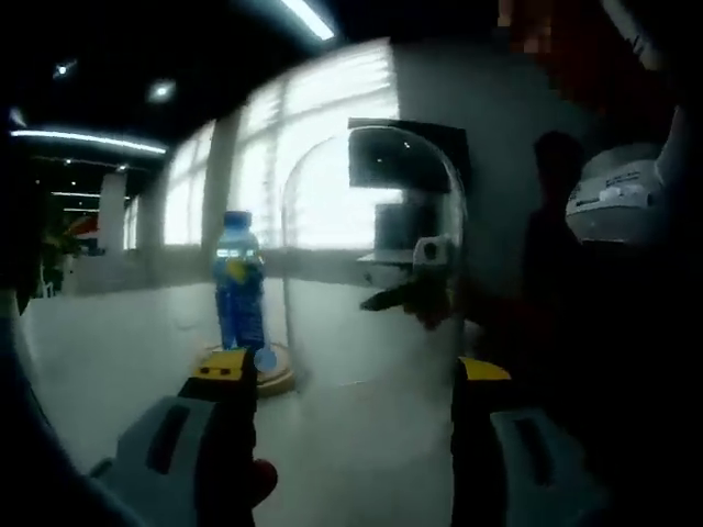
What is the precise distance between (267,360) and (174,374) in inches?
6.46

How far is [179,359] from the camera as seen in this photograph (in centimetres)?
28.3

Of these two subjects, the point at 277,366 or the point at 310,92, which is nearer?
the point at 277,366

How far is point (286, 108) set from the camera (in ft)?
5.861

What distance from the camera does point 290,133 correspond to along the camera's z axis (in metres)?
1.766

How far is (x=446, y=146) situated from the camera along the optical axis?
100.5 cm

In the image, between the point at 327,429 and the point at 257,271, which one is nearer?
the point at 327,429

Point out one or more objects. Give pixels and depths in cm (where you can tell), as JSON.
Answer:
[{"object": "white table", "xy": [110, 352]}, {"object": "clear glass dome cover", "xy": [374, 258]}, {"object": "blue Mizone bottle", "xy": [238, 294], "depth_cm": 25.7}]

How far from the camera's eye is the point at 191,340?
1.215 feet

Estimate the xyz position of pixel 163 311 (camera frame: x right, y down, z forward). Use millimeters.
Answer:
(-615, 172, 530)

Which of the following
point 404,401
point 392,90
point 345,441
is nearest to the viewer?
point 345,441

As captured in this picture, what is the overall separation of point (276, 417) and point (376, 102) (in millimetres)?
1810

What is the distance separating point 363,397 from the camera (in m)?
0.246

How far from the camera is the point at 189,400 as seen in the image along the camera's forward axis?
0.057 m

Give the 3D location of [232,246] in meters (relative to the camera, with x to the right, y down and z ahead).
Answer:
(-0.153, -0.013, 0.256)

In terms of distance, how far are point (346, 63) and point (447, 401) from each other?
7.543 feet

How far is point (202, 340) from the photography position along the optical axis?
0.383 m

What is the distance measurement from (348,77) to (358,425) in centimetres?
213.9
